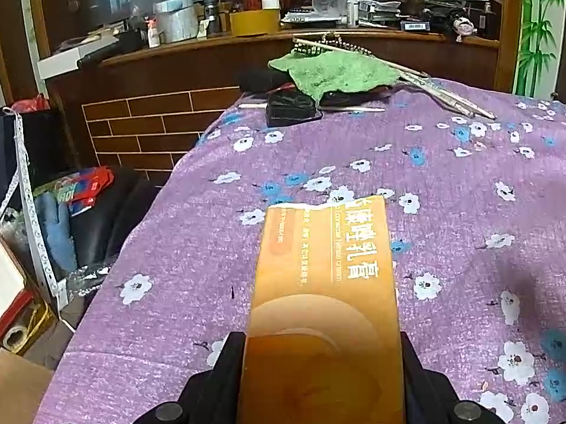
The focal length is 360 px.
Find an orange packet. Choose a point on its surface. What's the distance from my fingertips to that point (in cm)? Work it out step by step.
Where the fingertips would meet: at (317, 342), depth ≈ 13.1 cm
Orange packet: at (319, 418), depth ≈ 8.8 cm
Forward = object depth - fingertip depth = 8.8 - 13.1 = -4.3 cm
Right of the fingertips ≈ 0.1 cm
Down from the fingertips ≈ 1.0 cm
Straight-line distance = √(forward² + right² + down²) = √((-4.3)² + 0.1² + 1.0²) = 4.4 cm
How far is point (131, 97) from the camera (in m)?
0.77
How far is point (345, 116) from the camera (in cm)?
40.3
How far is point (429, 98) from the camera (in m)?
0.48
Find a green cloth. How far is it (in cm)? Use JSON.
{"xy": [332, 71], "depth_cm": 44.0}
